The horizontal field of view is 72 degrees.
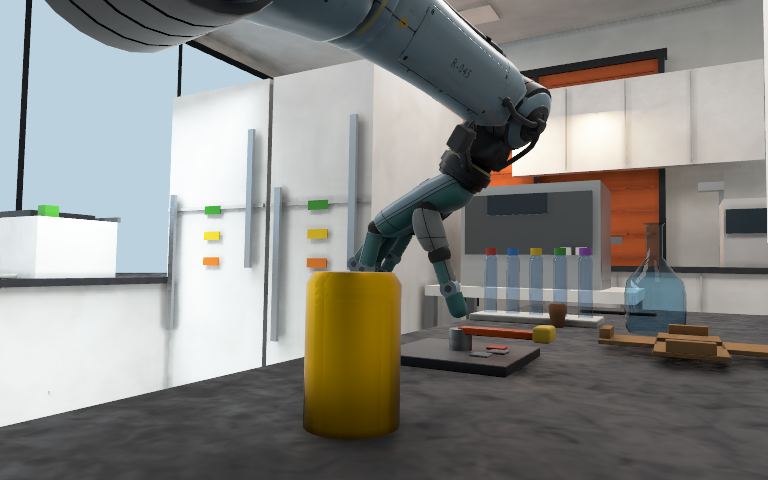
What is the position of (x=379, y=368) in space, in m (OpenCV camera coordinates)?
(-0.003, 0.087, 0.359)

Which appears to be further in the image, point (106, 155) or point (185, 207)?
point (106, 155)

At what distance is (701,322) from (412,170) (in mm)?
2109

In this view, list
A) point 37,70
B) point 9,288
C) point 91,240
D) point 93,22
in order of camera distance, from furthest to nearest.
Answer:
point 37,70 > point 91,240 > point 9,288 > point 93,22

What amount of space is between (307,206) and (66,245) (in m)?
1.296

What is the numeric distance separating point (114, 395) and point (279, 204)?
4.815 ft

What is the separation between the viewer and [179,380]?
130.99 inches

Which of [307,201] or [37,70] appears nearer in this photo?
[307,201]

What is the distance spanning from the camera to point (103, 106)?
422.9 centimetres

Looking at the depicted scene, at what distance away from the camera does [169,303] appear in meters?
3.333

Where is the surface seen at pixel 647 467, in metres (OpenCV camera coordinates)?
(0.154, 0.133, 0.310)

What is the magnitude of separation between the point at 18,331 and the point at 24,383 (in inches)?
10.37

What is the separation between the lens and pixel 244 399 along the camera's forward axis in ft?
1.477

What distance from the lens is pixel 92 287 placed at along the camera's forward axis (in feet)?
9.693

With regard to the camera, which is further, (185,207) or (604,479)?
(185,207)

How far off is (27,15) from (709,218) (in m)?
5.389

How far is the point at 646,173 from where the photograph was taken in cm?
446.8

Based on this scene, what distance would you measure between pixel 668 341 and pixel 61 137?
4374 mm

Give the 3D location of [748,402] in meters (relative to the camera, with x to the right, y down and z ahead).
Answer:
(0.321, 0.143, 0.469)

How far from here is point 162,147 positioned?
471.0 cm

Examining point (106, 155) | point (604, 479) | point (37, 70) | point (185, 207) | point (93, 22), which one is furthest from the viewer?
point (106, 155)

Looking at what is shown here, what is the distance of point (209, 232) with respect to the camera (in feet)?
10.628

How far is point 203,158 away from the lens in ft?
10.901
